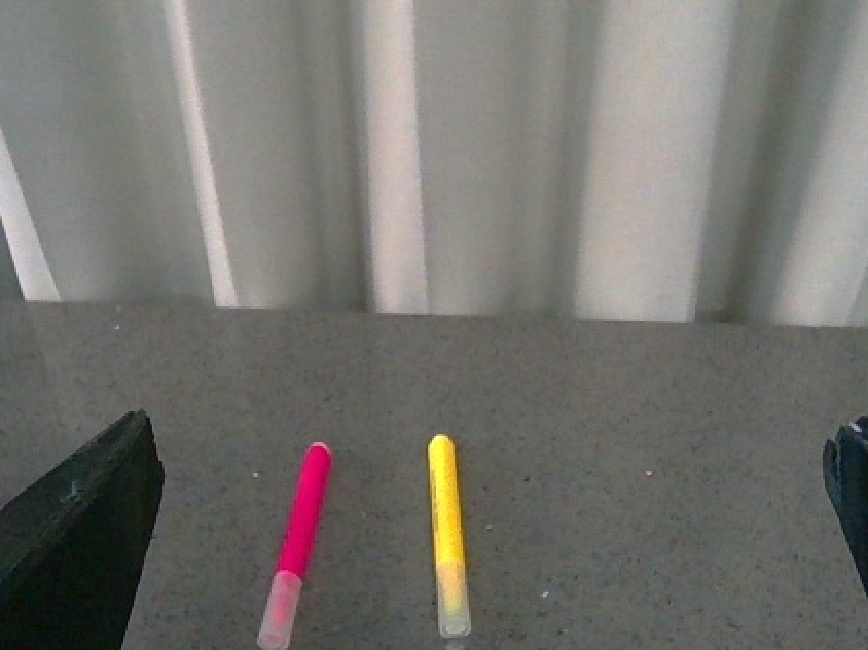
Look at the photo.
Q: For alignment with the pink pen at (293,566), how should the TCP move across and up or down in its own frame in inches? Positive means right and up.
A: [-2.9, -11.2]
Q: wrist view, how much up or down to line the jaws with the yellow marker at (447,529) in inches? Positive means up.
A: -11.1
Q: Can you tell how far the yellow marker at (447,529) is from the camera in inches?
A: 17.6
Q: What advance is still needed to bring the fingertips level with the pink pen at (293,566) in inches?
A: 8.4
